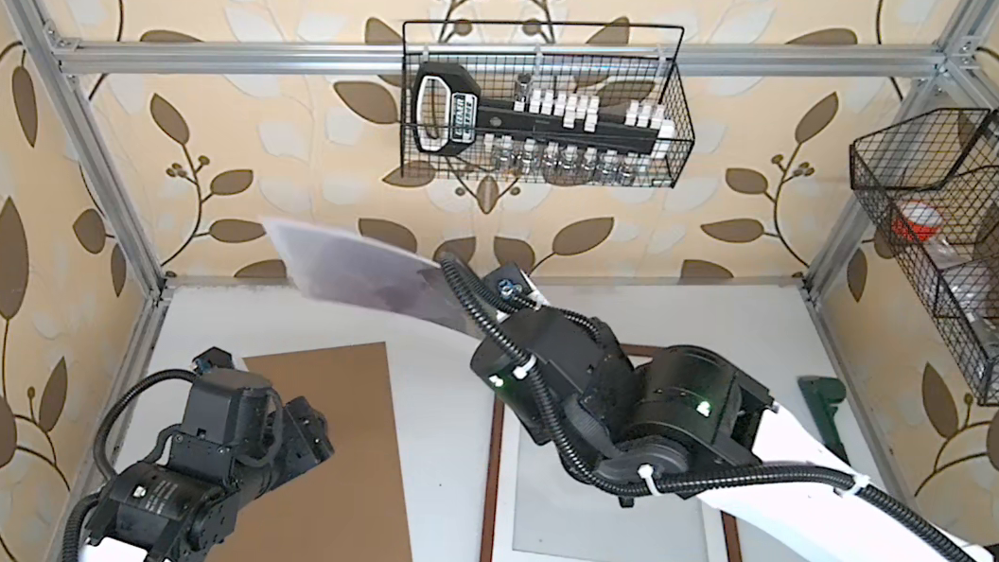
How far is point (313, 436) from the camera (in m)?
0.688
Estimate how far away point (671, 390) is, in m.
0.409
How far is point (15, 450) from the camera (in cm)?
89.3
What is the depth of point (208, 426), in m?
0.538
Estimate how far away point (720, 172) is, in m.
1.091
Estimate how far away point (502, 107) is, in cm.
85.3
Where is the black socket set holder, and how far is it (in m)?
(451, 111), 0.862 m
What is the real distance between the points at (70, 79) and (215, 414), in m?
0.680
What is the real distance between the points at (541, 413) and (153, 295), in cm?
101.3
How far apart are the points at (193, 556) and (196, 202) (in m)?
0.781
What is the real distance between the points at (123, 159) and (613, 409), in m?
0.941
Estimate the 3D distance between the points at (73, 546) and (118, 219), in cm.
81.2
